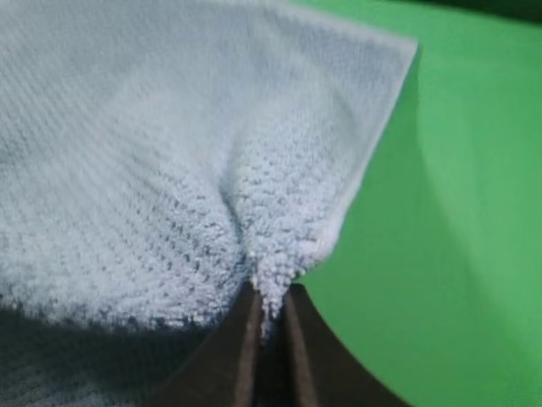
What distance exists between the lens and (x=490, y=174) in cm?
34.4

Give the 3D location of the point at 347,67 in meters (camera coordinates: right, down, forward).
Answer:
(0.070, -0.114, 0.380)

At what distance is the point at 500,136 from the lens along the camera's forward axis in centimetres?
35.5

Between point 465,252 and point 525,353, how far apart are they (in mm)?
78

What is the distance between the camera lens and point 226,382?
0.071 m

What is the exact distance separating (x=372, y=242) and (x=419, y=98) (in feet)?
0.458

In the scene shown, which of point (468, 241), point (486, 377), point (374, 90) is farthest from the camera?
point (374, 90)

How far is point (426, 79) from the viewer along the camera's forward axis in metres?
0.379

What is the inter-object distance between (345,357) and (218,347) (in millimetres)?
25

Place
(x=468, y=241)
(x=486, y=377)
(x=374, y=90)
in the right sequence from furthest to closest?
(x=374, y=90)
(x=468, y=241)
(x=486, y=377)

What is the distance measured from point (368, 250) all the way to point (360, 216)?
2.8 cm

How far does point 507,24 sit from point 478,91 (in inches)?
3.31

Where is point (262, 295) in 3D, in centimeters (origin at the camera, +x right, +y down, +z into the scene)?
(-0.2, 2.6, 10.6)

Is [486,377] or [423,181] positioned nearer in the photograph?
[486,377]

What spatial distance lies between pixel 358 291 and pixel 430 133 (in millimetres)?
150

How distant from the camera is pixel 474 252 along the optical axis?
12.71 inches

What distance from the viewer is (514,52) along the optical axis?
1.256ft

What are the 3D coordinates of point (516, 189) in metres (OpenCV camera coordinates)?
(0.197, -0.003, 0.338)

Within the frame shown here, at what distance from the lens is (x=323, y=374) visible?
0.074 metres

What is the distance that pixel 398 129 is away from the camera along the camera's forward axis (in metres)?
0.364

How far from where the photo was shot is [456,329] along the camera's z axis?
0.304 m

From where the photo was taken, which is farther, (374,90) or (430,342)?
(374,90)
